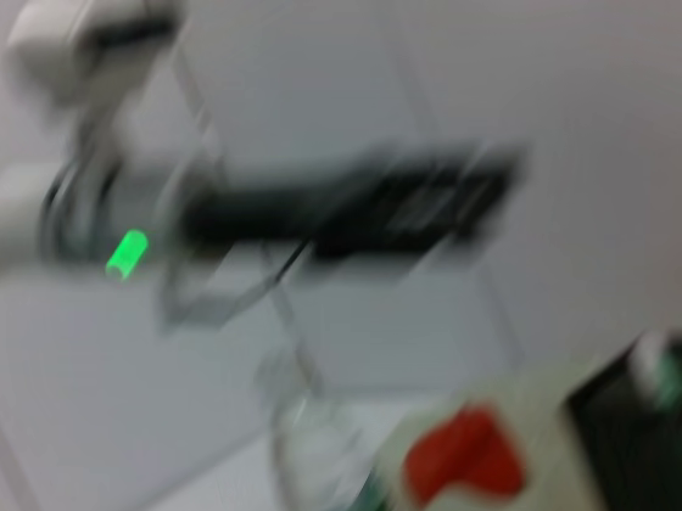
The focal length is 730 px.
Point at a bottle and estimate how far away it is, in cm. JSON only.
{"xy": [334, 501], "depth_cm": 41.9}
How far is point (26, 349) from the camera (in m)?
0.916
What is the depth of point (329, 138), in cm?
81.9
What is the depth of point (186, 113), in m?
1.019
